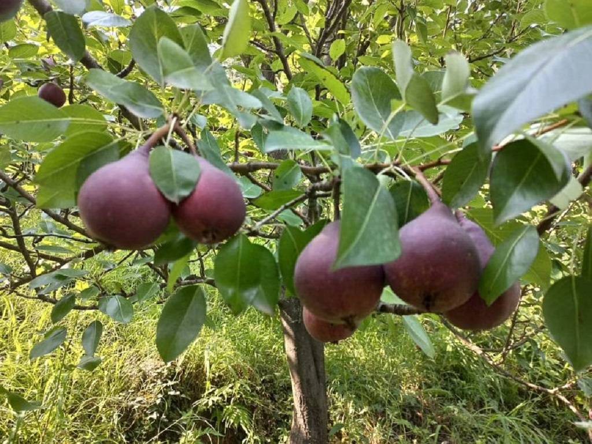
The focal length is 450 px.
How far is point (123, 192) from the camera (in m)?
0.43
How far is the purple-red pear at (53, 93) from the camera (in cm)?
125.4
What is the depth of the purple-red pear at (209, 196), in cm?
46.5
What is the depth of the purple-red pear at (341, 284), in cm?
43.2
